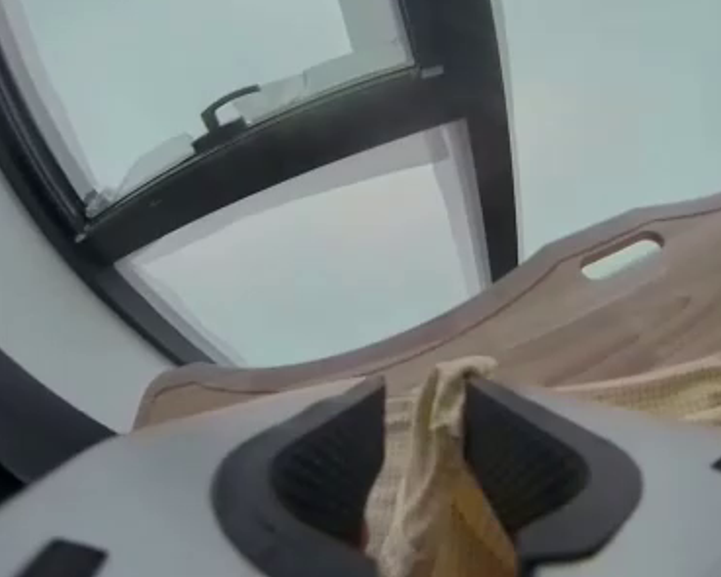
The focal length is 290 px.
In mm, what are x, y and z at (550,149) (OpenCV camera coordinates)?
(426, -310, 526)

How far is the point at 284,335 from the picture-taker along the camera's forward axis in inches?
34.88

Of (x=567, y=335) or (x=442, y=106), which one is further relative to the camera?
(x=442, y=106)

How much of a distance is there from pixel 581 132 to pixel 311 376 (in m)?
0.732

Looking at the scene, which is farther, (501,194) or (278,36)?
(501,194)

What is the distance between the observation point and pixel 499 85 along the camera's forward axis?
0.354m

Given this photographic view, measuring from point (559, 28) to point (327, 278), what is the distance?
2.488ft

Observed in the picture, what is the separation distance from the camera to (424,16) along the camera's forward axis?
299mm

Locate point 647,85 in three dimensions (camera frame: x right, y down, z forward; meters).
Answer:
(0.672, -0.469, 0.380)

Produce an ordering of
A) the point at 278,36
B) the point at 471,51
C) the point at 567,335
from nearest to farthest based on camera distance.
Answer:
the point at 567,335 → the point at 471,51 → the point at 278,36

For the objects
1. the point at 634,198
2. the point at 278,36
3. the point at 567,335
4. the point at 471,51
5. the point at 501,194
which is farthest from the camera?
the point at 634,198

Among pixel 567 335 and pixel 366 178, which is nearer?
pixel 567 335

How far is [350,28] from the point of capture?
0.378 metres

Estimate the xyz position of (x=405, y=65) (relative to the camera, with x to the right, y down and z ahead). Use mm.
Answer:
(59, -354, 382)

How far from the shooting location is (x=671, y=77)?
1.149 ft

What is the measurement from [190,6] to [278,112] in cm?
24.9

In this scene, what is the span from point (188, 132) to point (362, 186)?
1.189 feet

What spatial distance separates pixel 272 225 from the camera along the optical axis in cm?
62.1

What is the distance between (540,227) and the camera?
684mm

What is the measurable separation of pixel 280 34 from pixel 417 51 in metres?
0.239

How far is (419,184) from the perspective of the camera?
1.833 ft

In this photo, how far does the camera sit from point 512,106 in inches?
18.32

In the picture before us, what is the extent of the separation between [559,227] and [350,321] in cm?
65.6
